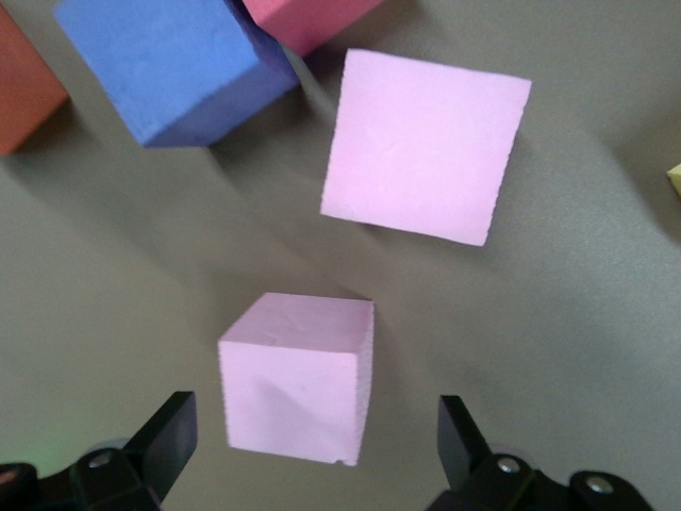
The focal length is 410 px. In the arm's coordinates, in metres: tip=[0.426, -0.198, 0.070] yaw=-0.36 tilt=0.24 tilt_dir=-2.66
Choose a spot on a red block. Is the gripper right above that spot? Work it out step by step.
Red block: pixel (32, 93)
Going straight down, the gripper lands at: (327, 388)
Offset right in the picture ≈ -0.157 m
Offset up in the picture ≈ 0.133 m
Picture right, in the arm's axes = (cos(yaw), sin(yaw)) = (cos(-0.36), sin(-0.36)) = (0.936, -0.352)
Picture up, in the arm's axes = (-sin(yaw), cos(yaw)) = (0.352, 0.936)
Move = offset right · picture right + offset up · picture up = -0.157 · (0.936, -0.352) + 0.133 · (0.352, 0.936) = (-0.100, 0.180) m
Goal = tip + move = (0.426, -0.198) + (-0.100, 0.180) = (0.326, -0.018) m
Distance to move = √((-0.100)² + 0.180²) = 0.206 m
Lined up (within 0.02 m)? 0.206 ≥ 0.02, so no
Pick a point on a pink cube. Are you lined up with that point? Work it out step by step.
Pink cube: pixel (301, 23)
Going straight down, the gripper lands at: (327, 388)
Offset right in the picture ≈ -0.010 m
Offset up in the picture ≈ 0.151 m
Picture right, in the arm's axes = (cos(yaw), sin(yaw)) = (cos(-0.36), sin(-0.36)) = (0.936, -0.352)
Picture up, in the arm's axes = (-sin(yaw), cos(yaw)) = (0.352, 0.936)
Move = offset right · picture right + offset up · picture up = -0.010 · (0.936, -0.352) + 0.151 · (0.352, 0.936) = (0.044, 0.145) m
Goal = tip + move = (0.426, -0.198) + (0.044, 0.145) = (0.470, -0.053) m
Distance to move = √(0.044² + 0.145²) = 0.152 m
Lined up (within 0.02 m)? 0.152 ≥ 0.02, so no
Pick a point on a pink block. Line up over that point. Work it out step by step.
Pink block: pixel (427, 130)
Going straight down, the gripper lands at: (327, 388)
Offset right in the picture ≈ 0.040 m
Offset up in the picture ≈ 0.108 m
Picture right, in the arm's axes = (cos(yaw), sin(yaw)) = (cos(-0.36), sin(-0.36)) = (0.936, -0.352)
Picture up, in the arm's axes = (-sin(yaw), cos(yaw)) = (0.352, 0.936)
Move = offset right · picture right + offset up · picture up = 0.040 · (0.936, -0.352) + 0.108 · (0.352, 0.936) = (0.075, 0.087) m
Goal = tip + move = (0.426, -0.198) + (0.075, 0.087) = (0.501, -0.111) m
Distance to move = √(0.075² + 0.087²) = 0.115 m
Lined up to begin with (within 0.02 m)? 0.115 ≥ 0.02, so no
